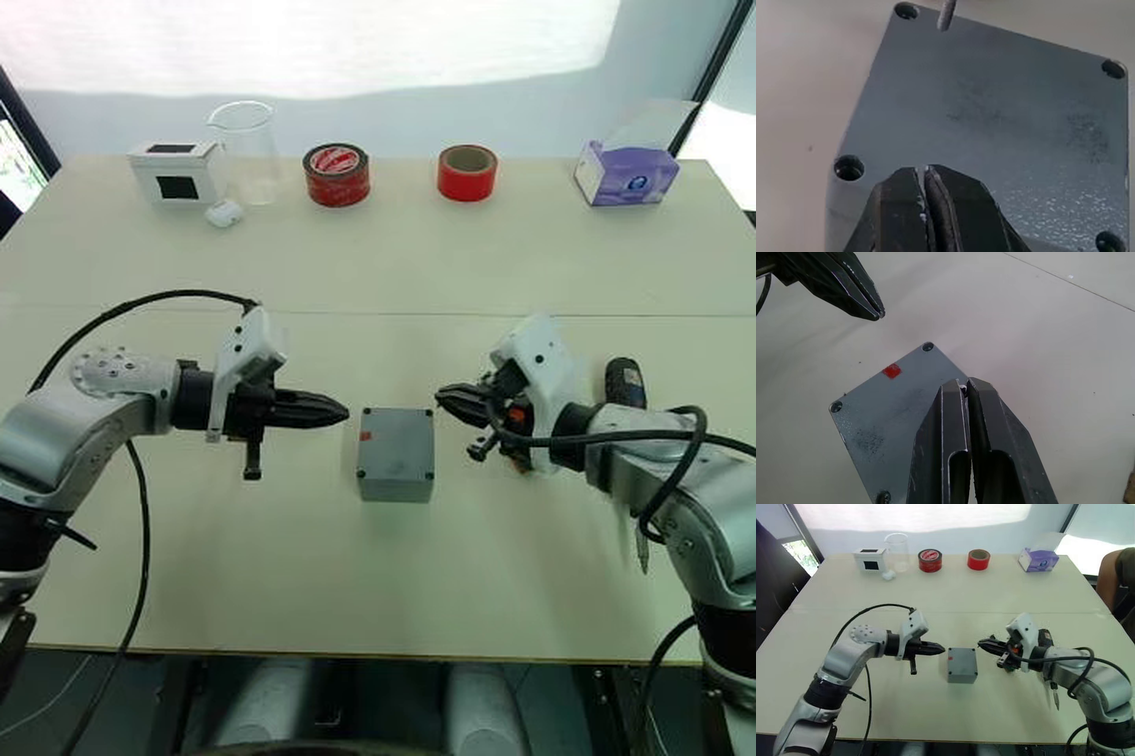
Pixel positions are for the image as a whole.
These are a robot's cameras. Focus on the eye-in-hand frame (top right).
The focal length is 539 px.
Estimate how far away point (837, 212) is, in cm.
13.7
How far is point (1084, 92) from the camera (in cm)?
15.5
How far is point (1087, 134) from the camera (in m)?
0.15
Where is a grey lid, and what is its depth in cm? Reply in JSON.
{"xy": [1006, 123], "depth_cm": 14.5}
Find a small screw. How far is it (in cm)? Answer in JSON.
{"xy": [945, 17], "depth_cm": 15.6}
